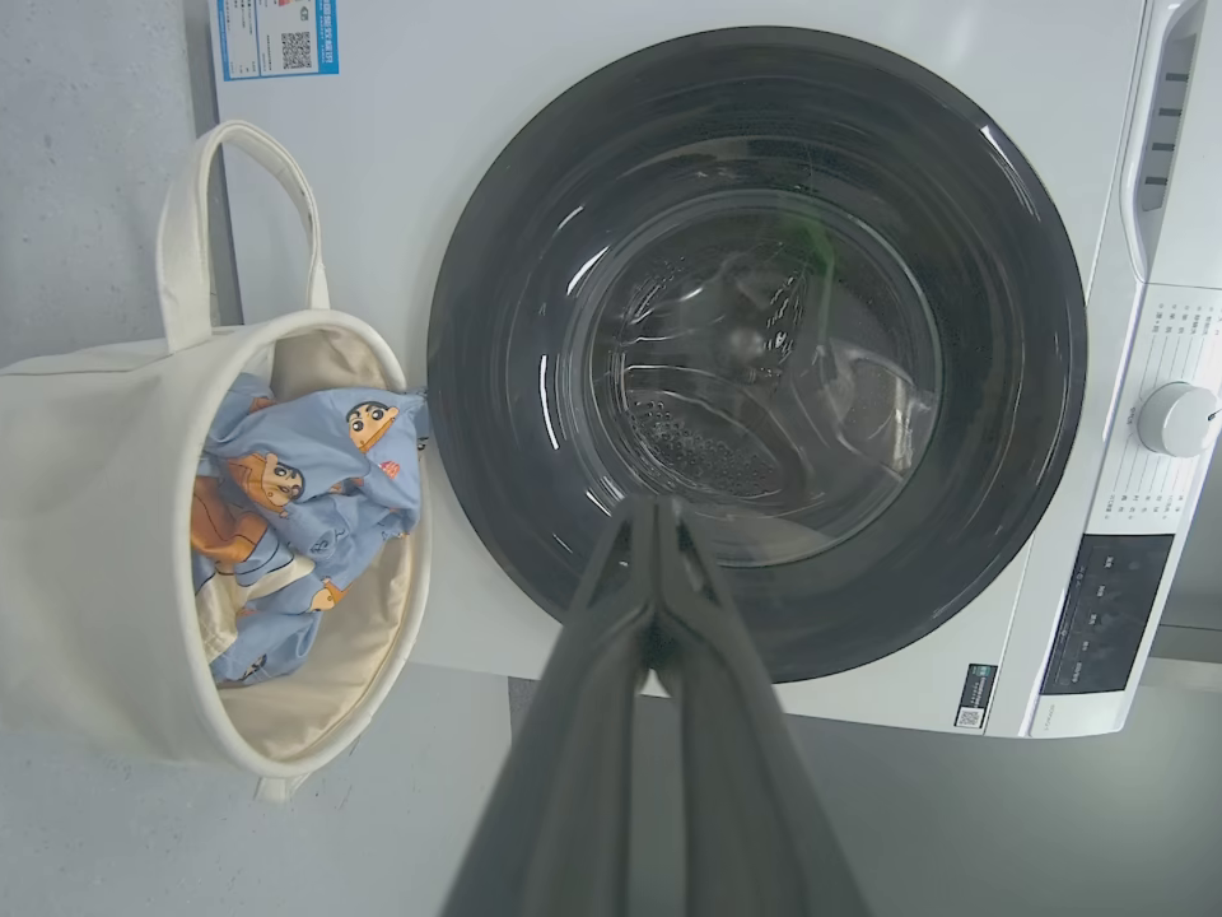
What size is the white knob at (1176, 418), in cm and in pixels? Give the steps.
True span ≈ 6.4 cm
Edge pixels: (1142, 407), (1217, 432)
Span in the image = sqrt((1217 - 1142)^2 + (432 - 407)^2) = 79 px
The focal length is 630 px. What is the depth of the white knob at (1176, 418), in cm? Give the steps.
Depth = focal length * true span / span in the image = 630 * 6.4 / 79 = 51.0 cm
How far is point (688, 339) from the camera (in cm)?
56.2
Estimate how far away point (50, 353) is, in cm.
43.4
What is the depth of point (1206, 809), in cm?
126.4
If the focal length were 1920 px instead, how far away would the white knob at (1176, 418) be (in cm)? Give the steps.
Depth = focal length * true span / span in the image = 1920 * 6.4 / 79 = 155.5 cm
